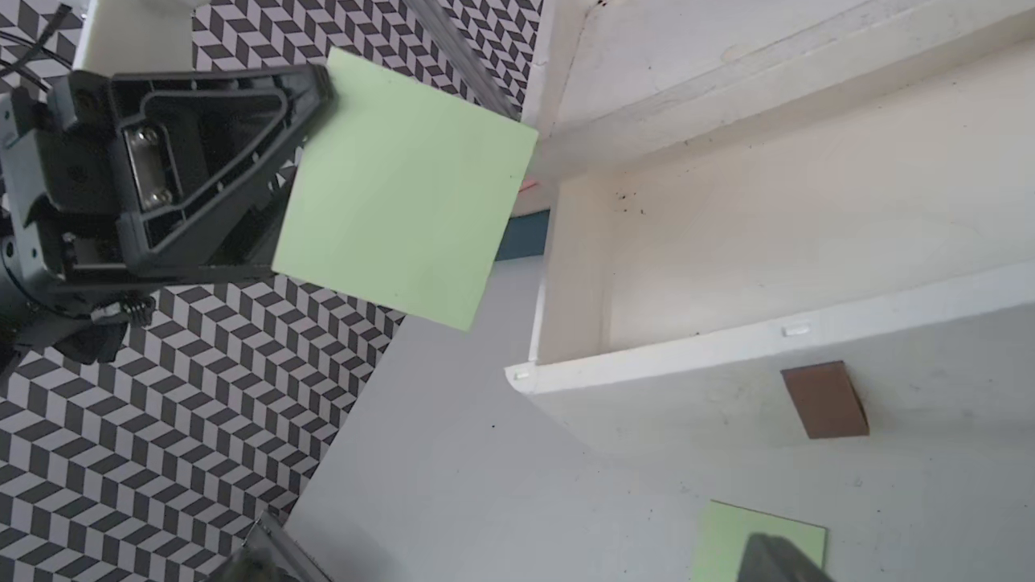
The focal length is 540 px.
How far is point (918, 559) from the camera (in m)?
0.295
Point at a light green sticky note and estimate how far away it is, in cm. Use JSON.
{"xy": [414, 162], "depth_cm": 18.9}
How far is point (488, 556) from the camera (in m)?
0.455
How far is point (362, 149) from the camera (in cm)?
18.8
